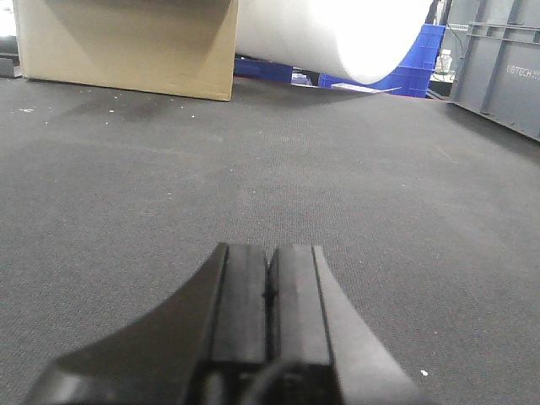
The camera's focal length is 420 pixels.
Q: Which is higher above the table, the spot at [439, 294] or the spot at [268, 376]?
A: The spot at [268, 376].
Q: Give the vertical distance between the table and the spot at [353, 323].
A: ~15.1 cm.
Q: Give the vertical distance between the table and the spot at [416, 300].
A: ~0.0 cm.
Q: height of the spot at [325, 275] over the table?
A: ~14.9 cm.
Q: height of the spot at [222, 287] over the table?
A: ~14.8 cm.
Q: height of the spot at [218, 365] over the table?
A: ~14.9 cm.
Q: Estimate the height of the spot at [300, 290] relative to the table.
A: ~15.0 cm.
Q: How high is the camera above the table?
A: ~20.6 cm.
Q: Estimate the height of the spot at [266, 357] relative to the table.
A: ~14.8 cm.
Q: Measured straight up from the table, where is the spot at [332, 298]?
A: ~15.0 cm.
